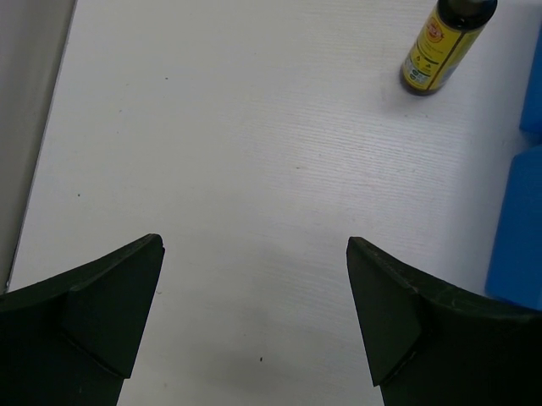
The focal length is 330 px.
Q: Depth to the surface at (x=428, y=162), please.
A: 31.5 centimetres
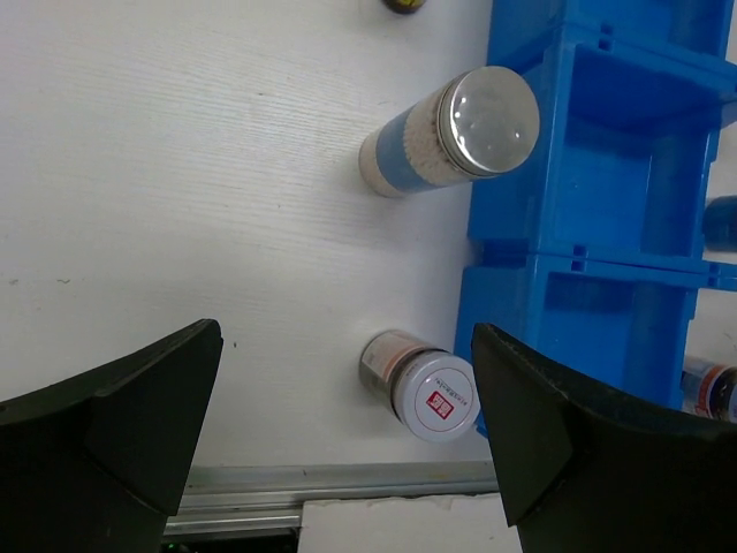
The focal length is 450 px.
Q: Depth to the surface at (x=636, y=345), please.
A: 46.5 centimetres
